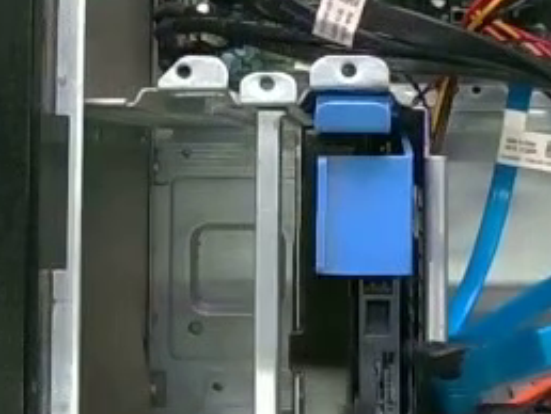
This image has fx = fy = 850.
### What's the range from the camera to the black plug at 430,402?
0.172 m

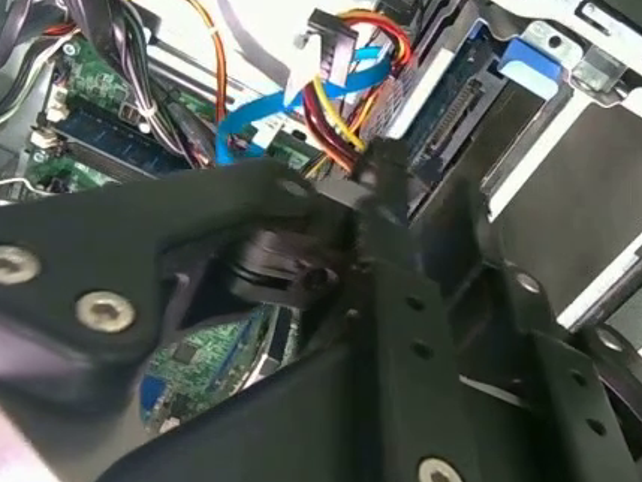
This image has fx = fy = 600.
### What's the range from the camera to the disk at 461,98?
0.170 m

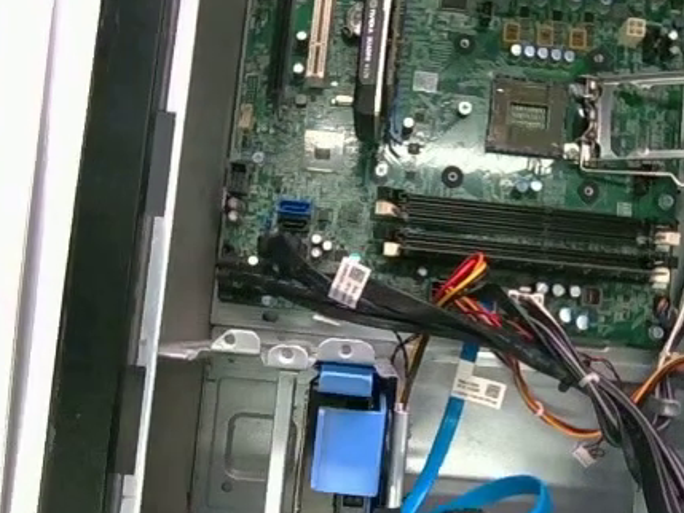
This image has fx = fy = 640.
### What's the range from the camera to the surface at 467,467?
0.341 m

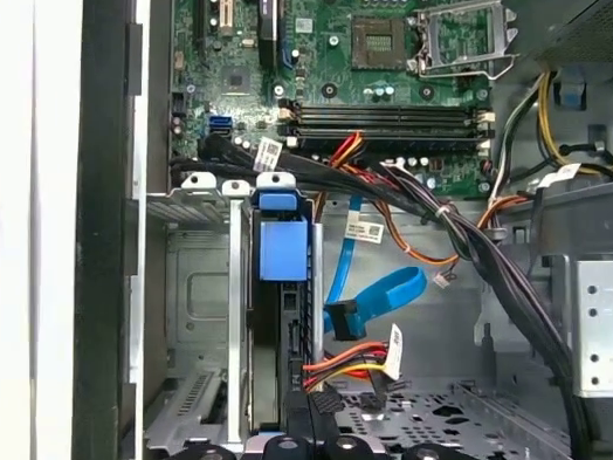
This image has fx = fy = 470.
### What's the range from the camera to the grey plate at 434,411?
0.317 m

